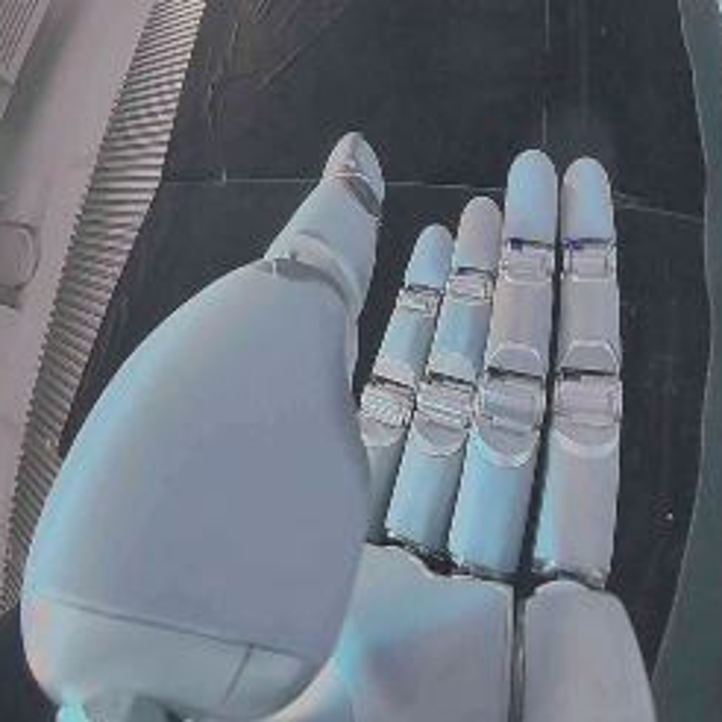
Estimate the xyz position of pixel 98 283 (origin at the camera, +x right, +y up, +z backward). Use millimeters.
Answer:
(-811, 183, -1038)

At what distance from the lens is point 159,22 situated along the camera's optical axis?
1155mm

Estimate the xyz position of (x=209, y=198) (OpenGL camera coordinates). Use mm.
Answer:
(-378, 328, -909)

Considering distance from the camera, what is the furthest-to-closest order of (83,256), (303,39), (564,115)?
(83,256)
(303,39)
(564,115)

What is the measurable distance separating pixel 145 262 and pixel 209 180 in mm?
265

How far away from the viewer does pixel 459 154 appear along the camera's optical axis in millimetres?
705

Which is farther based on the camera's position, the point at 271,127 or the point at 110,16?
the point at 110,16

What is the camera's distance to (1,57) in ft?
3.30

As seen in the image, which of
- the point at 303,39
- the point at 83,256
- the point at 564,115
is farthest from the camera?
the point at 83,256

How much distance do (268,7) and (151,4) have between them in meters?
0.76

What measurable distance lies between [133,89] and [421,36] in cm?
106.5

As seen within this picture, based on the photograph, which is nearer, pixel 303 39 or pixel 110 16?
pixel 303 39

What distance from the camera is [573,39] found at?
637 mm

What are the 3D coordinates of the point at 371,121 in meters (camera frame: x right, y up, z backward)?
(0.030, 0.405, -0.779)

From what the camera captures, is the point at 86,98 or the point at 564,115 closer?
the point at 564,115

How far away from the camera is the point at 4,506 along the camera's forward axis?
1.06 meters

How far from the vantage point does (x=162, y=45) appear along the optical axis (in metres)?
1.11

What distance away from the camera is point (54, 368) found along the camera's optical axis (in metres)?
1.07

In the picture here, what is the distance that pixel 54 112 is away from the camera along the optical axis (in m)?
1.21

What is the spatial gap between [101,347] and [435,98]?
3.346ft

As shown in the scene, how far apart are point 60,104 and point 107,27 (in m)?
0.35

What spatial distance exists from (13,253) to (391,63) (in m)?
1.52

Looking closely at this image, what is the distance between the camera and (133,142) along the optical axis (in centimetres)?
108.3
